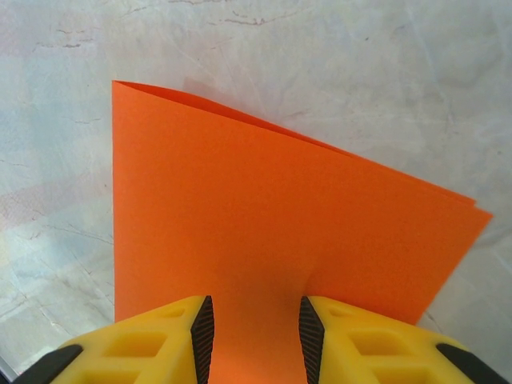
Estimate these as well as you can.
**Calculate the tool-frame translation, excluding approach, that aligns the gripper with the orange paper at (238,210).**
Left: 0.005 metres, then up: 0.030 metres.

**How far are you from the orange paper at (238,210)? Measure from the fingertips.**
0.031 metres.

